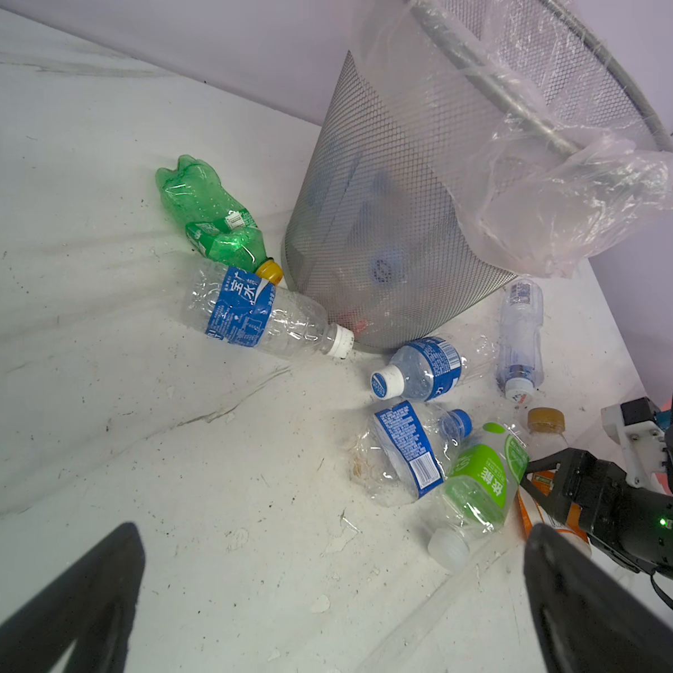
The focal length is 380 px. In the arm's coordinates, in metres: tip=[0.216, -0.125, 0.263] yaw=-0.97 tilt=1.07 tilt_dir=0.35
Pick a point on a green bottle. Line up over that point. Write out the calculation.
Green bottle: at (219, 225)
Going straight down, the gripper lands at: (198, 571)
Error right in the picture ≈ -0.036 m (as if seen from straight overhead; perspective puts the point's pixel right of the landing spot)
Error up in the picture ≈ 0.294 m
Picture right, in the arm's axes = (cos(yaw), sin(yaw)) = (cos(-0.97), sin(-0.97)) = (0.565, -0.825)
Picture up, in the arm's axes = (-sin(yaw), cos(yaw)) = (0.825, 0.565)
Move = error right · picture right + error up · picture up = -0.036 · (0.565, -0.825) + 0.294 · (0.825, 0.565) = (0.222, 0.196) m
Target = tip + move = (0.216, -0.125) + (0.222, 0.196) = (0.438, 0.071) m
Distance to move = √(0.222² + 0.196²) = 0.296 m
Lined up before the move (within 0.02 m)? 0.296 ≥ 0.02, so no
